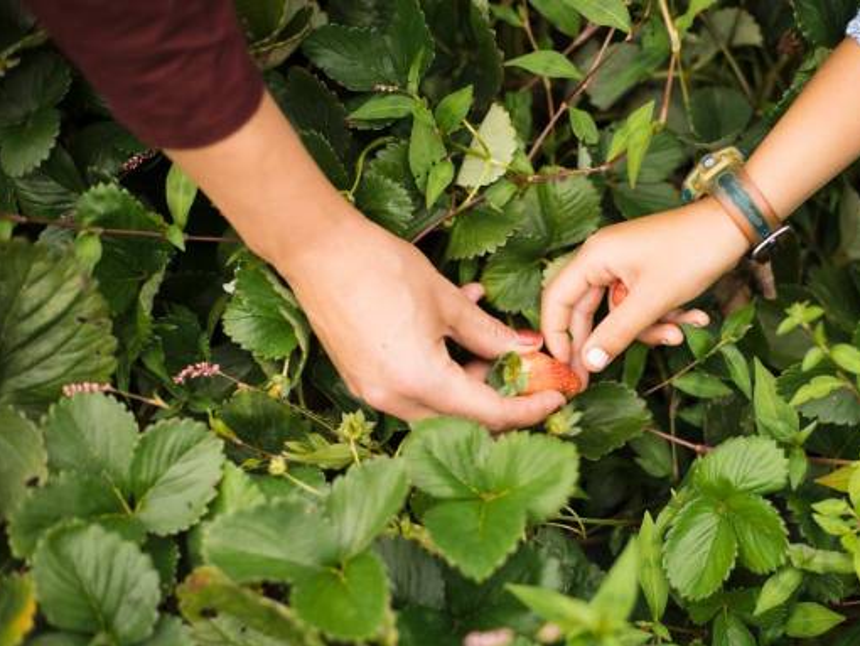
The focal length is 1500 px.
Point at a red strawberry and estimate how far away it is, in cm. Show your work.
Pixel: (533, 375)
Edges: (491, 371), (580, 380)
Size in pixels = sqrt((580 - 491)**2 + (380 - 371)**2) = 89 px
Real size ~ 4.0 cm
Depth = focal length * real size / size in pixels = 1500 * 4.0 / 89 = 67.4 cm
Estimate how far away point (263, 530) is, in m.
0.58
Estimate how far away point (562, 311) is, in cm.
68.4
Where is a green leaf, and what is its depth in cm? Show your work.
Pixel: (268, 542)
Edges: (203, 543), (331, 542)
Size in pixels = sqrt((331 - 203)**2 + (543 - 542)**2) = 128 px
Real size ~ 5.0 cm
Depth = focal length * real size / size in pixels = 1500 * 5.0 / 128 = 58.6 cm
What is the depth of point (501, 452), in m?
0.61
